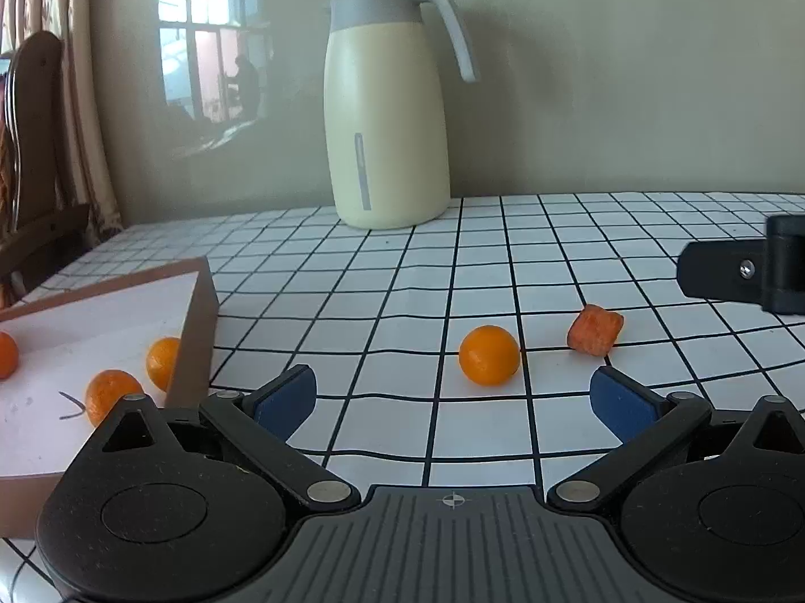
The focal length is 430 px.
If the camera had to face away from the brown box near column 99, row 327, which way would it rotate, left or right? right
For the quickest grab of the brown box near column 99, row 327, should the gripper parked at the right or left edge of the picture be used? left
